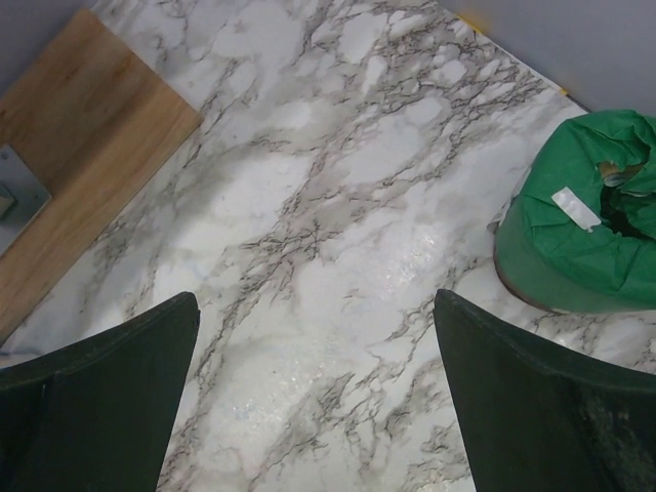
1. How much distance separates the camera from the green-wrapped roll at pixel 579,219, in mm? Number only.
216
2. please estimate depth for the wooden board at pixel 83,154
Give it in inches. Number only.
16.7
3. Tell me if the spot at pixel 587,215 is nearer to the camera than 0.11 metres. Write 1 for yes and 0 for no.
0
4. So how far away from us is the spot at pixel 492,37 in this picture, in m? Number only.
0.379
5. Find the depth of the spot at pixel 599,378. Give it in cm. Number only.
6.7
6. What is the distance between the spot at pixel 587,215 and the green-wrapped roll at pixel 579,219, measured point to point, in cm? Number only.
0.5
